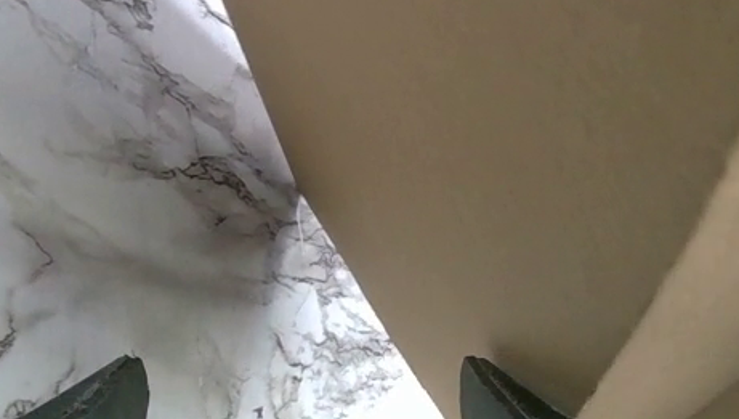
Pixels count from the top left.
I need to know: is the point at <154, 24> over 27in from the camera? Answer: Nope
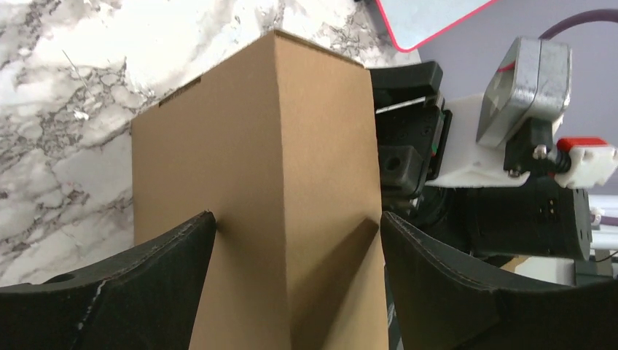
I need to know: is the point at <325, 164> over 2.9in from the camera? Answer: Yep
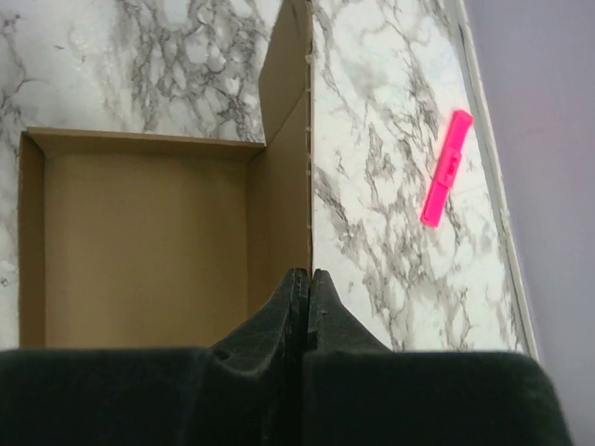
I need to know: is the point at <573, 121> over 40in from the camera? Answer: Nope
